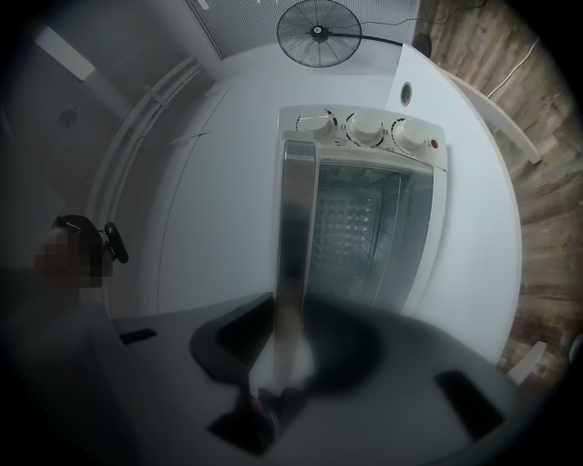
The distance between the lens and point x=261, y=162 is 80.9 cm.
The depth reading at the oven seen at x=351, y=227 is 38.7 cm.
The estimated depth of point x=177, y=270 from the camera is 82.5 cm.
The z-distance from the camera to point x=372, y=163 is 15.5 cm.
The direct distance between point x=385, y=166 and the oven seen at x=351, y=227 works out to 25.5 cm.
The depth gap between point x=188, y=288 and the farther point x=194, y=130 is 32.6 cm.
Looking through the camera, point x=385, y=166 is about 15.1 cm away.
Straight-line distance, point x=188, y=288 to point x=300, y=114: 110.6 cm.
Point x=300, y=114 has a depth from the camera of 15.3 cm.
